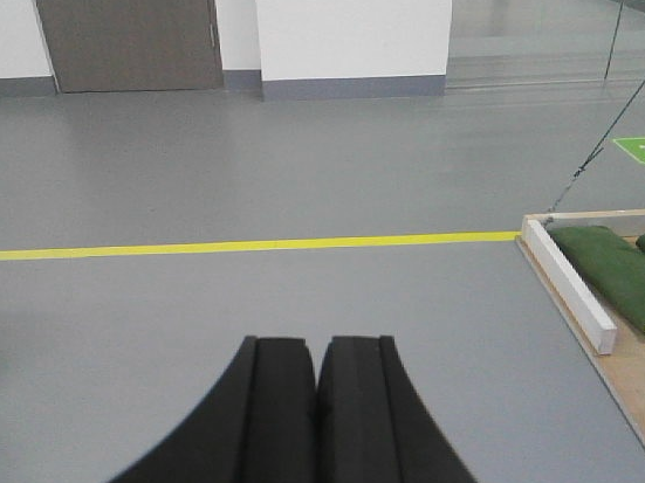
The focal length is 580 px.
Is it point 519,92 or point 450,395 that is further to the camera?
point 519,92

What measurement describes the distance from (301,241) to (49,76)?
219.2 cm

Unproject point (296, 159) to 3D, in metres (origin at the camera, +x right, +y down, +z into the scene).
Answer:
(-0.108, -0.342, 2.400)

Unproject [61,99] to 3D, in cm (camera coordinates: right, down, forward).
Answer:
(-143.8, -78.2, 318.8)

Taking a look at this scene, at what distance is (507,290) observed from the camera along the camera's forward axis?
1599mm

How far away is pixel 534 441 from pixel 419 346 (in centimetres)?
33.8

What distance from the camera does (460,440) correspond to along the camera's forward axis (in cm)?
118.1

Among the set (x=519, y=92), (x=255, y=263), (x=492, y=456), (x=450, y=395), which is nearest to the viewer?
(x=492, y=456)

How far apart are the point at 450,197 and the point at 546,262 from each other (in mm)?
533

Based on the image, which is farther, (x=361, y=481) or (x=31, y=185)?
(x=31, y=185)

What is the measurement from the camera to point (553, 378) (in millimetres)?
1318

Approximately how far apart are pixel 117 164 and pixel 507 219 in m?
1.57

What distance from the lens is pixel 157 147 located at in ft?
8.37

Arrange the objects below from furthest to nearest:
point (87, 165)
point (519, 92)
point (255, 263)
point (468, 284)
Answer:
point (519, 92)
point (87, 165)
point (255, 263)
point (468, 284)

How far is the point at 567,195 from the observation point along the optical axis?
207.6cm

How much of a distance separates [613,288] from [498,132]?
1.25 metres

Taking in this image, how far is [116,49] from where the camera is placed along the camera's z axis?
3.15 metres

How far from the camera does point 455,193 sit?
6.885ft

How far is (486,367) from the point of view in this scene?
53.30 inches

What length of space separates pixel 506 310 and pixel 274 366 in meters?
1.49

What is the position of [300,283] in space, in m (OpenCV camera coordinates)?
(-0.064, 0.120, 1.656)

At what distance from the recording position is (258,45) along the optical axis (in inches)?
123.21

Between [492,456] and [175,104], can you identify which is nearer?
[492,456]
